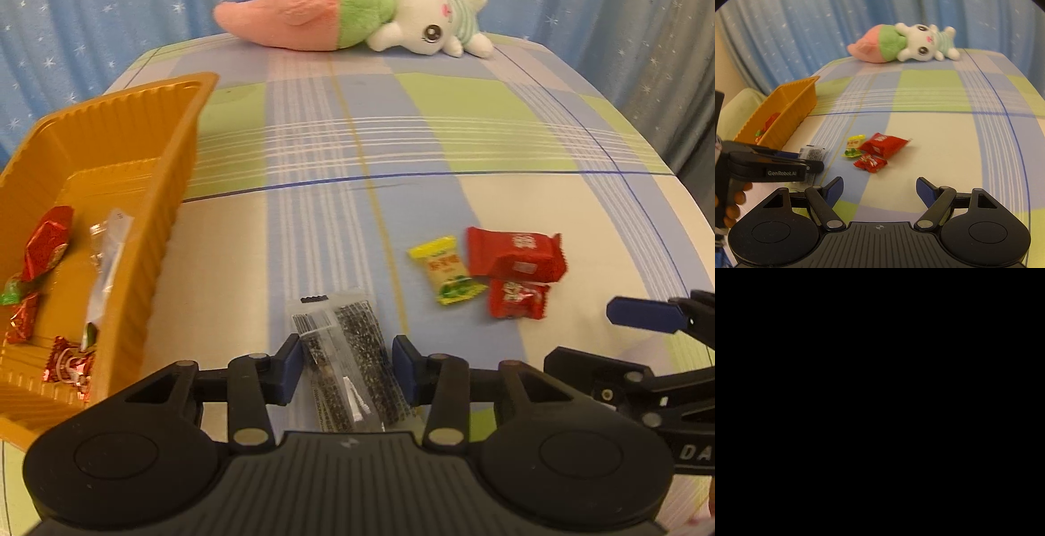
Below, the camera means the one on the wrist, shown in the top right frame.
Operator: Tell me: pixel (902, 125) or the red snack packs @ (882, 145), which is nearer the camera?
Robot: Looks like the red snack packs @ (882, 145).
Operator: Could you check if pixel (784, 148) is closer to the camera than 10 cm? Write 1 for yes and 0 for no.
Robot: 0
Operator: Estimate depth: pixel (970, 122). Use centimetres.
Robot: That's 21.7 cm.
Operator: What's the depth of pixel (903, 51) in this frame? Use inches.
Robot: 15.5 in or so.
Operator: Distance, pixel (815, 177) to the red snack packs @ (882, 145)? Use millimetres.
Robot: Approximately 119 mm.
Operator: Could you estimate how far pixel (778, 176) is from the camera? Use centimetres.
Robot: Somewhere near 12.3 cm.
